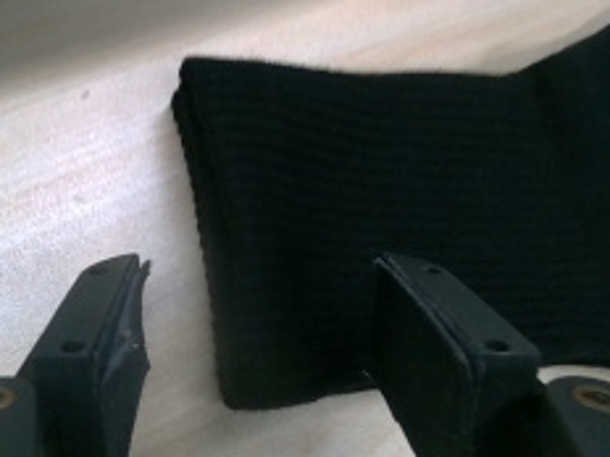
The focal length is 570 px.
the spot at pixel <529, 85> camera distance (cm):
18
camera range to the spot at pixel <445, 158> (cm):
14
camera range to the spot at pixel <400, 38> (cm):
17
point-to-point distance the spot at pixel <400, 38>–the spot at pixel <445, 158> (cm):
4
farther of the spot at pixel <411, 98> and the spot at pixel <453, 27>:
spot at pixel <453, 27>
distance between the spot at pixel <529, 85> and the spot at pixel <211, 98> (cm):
10
